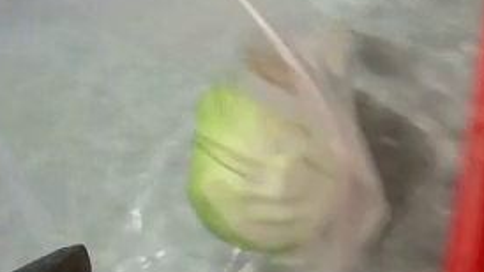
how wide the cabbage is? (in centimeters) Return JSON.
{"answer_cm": 7.7}
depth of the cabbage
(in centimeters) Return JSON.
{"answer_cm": 33.0}
